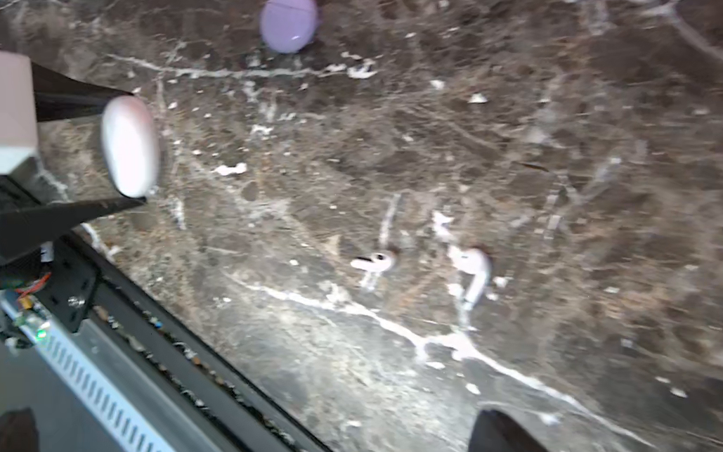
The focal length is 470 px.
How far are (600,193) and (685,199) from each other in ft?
0.123

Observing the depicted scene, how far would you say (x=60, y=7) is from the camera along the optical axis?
483mm

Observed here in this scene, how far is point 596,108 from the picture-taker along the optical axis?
320 millimetres

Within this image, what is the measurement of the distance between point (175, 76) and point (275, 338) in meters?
0.248

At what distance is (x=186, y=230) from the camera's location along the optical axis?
418 millimetres

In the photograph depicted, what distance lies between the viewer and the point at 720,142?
303 millimetres

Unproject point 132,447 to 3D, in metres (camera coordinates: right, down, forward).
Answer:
(-0.217, 0.195, 0.433)

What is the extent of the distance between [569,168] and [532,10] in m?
0.098

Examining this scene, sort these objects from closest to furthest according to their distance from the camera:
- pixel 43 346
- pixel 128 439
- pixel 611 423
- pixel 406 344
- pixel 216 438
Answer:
pixel 611 423 < pixel 406 344 < pixel 216 438 < pixel 128 439 < pixel 43 346

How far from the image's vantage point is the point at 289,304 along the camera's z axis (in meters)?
0.384

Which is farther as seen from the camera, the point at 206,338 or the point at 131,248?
the point at 131,248

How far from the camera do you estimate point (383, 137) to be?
35.9 cm

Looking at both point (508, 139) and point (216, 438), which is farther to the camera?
point (216, 438)

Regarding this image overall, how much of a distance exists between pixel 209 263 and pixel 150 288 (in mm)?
75

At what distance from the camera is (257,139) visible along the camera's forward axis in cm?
39.4

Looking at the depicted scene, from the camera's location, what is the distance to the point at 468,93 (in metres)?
0.341

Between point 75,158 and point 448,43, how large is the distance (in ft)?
1.315

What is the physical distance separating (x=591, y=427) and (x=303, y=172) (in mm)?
231

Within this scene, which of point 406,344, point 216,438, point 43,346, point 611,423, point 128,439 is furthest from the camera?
point 43,346

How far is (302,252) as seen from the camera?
14.97 inches

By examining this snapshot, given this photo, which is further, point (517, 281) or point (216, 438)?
point (216, 438)

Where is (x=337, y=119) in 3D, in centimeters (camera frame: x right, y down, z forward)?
(-2.1, -7.9, 37.1)

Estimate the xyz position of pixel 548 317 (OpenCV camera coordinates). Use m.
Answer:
(0.106, 0.048, 0.329)
